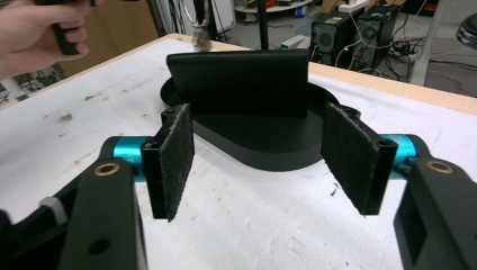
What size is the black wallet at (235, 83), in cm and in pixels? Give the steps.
Real size ~ 18.6 cm
Edges: (173, 83), (307, 83)
Size in the image = 307 - 173 = 134 px
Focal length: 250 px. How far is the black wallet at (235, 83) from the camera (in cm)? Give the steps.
Distance from the camera = focal length * real size / size in the image = 250 * 18.6 / 134 = 34.7 cm
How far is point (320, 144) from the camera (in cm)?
26.0
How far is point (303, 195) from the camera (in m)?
0.25
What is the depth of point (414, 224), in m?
0.07
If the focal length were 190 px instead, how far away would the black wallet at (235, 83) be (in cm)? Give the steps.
Distance from the camera = focal length * real size / size in the image = 190 * 18.6 / 134 = 26.4 cm
